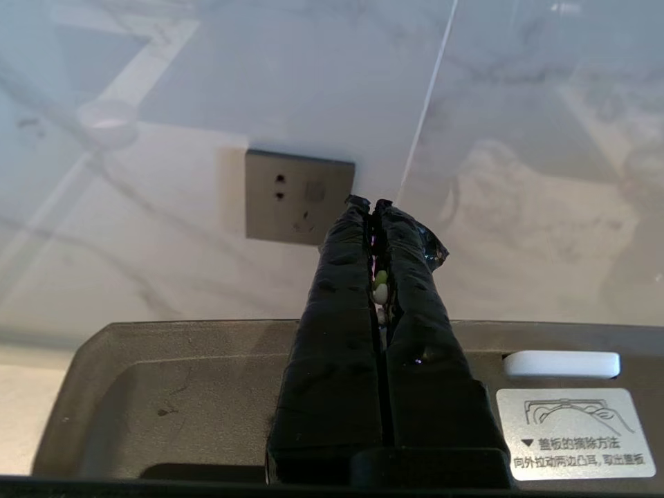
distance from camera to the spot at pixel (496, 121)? about 339 millimetres
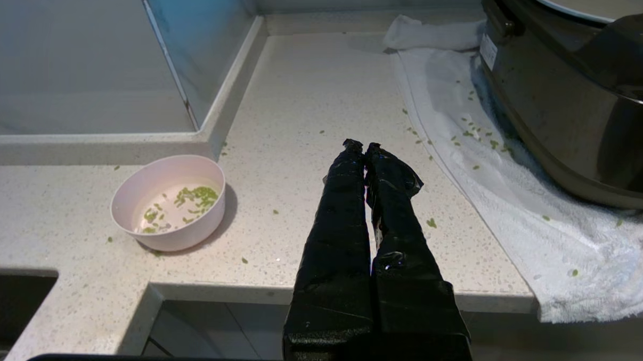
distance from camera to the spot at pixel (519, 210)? about 377 millimetres
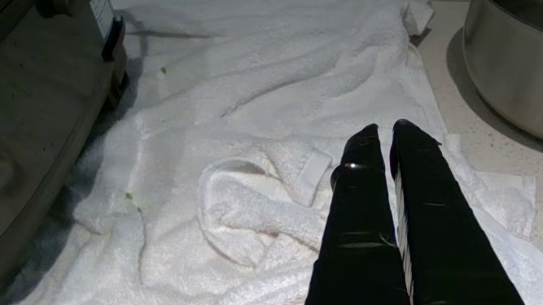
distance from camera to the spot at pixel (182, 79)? about 522 millimetres
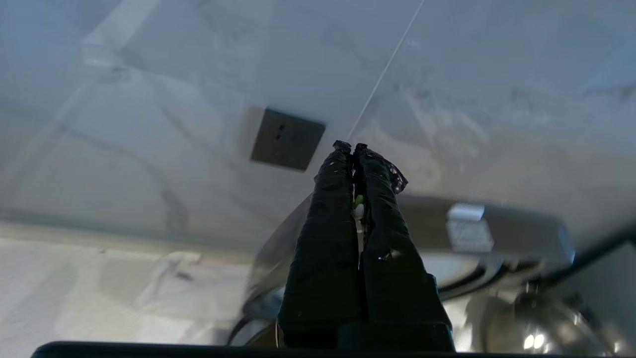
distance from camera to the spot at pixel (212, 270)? about 595 millimetres
